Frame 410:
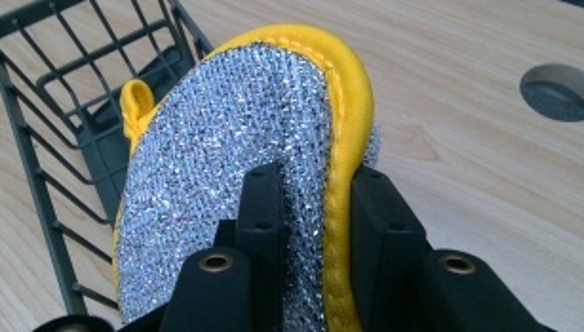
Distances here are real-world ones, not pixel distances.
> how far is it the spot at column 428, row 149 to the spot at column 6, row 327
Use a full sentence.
From the spot at column 428, row 149 to the spot at column 6, row 327 it is 10.7 inches.
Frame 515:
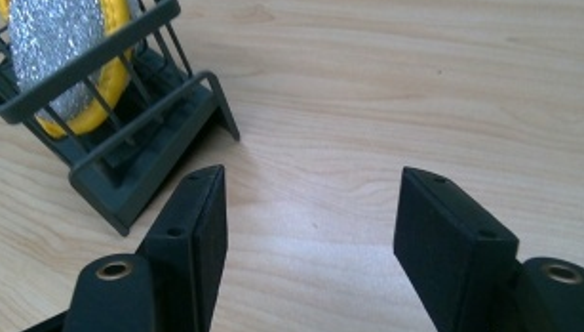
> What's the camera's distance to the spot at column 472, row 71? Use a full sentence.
The estimated depth of the spot at column 472, row 71 from the camera is 10.6 inches.
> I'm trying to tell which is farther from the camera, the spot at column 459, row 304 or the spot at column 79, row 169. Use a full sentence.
From the camera's viewpoint, the farther of the spot at column 459, row 304 and the spot at column 79, row 169 is the spot at column 79, row 169.
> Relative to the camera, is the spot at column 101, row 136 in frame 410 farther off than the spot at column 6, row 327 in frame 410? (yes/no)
Yes
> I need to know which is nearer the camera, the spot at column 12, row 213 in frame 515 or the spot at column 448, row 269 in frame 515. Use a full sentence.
Between the spot at column 12, row 213 in frame 515 and the spot at column 448, row 269 in frame 515, the one more in the foreground is the spot at column 448, row 269 in frame 515.
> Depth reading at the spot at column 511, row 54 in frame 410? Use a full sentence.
The camera is separated from the spot at column 511, row 54 in frame 410 by 11.8 inches.
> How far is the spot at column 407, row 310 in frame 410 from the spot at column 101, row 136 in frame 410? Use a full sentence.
The direct distance between the spot at column 407, row 310 in frame 410 and the spot at column 101, row 136 in frame 410 works out to 9.7 inches.
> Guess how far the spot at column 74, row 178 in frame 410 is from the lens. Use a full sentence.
The camera sees the spot at column 74, row 178 in frame 410 at a depth of 10.8 inches.
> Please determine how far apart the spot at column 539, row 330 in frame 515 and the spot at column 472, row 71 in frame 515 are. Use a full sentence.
Going straight from the spot at column 539, row 330 in frame 515 to the spot at column 472, row 71 in frame 515 covers 9.3 inches.
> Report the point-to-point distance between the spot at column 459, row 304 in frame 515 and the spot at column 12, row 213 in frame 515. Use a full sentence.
Measured in 3D, the distance from the spot at column 459, row 304 in frame 515 to the spot at column 12, row 213 in frame 515 is 11.3 inches.
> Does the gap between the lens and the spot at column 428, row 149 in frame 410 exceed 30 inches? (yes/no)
No
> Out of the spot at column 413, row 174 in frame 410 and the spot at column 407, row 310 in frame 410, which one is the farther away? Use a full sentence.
Ranking the spot at column 413, row 174 in frame 410 and the spot at column 407, row 310 in frame 410 by depth, the farther comes out as the spot at column 413, row 174 in frame 410.
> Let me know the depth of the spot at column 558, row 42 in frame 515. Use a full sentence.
Measured from the camera, the spot at column 558, row 42 in frame 515 is 10.6 inches away.
